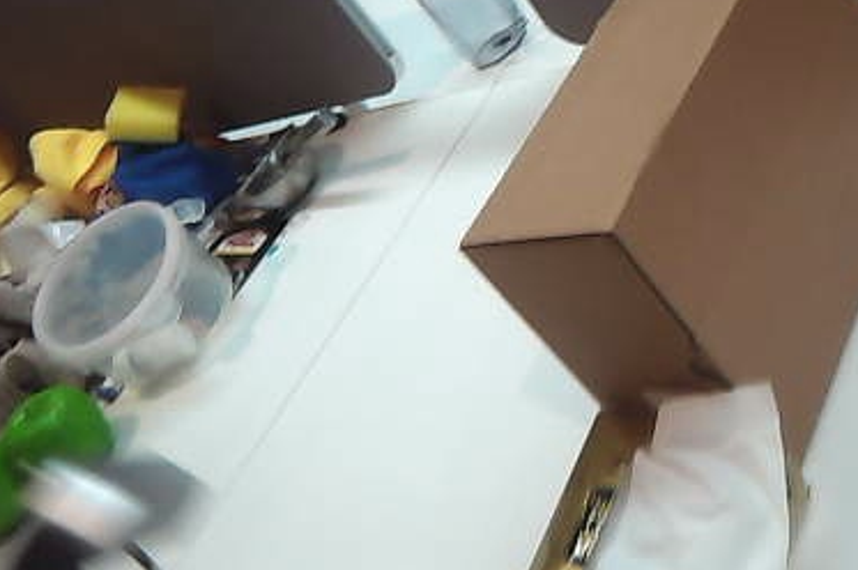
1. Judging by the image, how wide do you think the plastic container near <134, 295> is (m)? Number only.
0.155
